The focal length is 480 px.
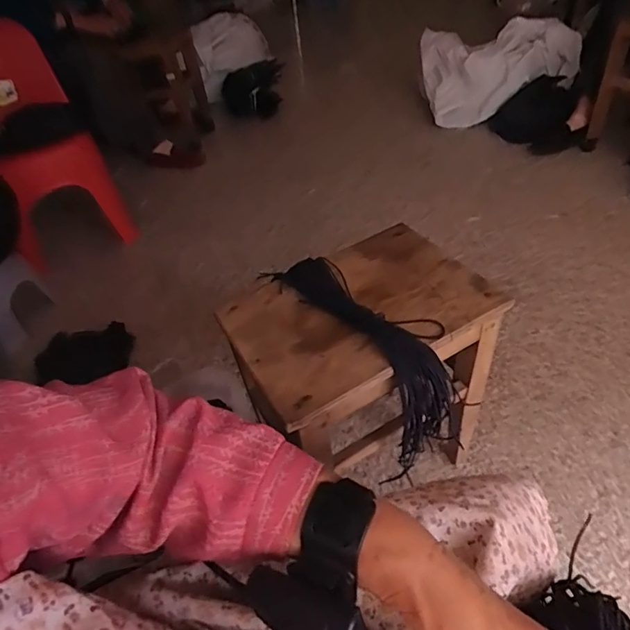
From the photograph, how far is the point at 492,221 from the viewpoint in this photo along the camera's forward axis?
1.331m

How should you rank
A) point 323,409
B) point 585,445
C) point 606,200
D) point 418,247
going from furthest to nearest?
1. point 606,200
2. point 585,445
3. point 418,247
4. point 323,409

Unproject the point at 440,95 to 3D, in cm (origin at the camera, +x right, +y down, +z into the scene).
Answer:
(43.7, -76.1, 167.5)

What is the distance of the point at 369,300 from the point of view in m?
0.616

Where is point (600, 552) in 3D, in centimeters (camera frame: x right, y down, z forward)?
(44.6, 37.1, 75.5)

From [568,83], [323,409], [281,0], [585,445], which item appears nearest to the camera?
[323,409]

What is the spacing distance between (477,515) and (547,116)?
159.4cm

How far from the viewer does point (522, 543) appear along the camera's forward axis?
0.363 m

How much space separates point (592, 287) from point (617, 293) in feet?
0.174

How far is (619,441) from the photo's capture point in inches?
34.58

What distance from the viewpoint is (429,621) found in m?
0.240

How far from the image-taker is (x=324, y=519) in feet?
0.873

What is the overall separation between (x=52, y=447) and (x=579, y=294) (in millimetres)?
1167

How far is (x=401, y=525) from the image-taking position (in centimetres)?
26.4

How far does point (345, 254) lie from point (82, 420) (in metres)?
0.477

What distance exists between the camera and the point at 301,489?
11.04 inches

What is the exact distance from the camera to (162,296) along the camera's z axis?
148.0cm

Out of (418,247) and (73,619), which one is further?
(418,247)

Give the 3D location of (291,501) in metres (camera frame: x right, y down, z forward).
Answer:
(-0.013, 0.107, 0.278)

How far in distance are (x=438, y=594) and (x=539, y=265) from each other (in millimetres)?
1118

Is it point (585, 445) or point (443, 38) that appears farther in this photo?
point (443, 38)

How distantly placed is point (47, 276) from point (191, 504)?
1.260 m

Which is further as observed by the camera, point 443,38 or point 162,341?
point 443,38
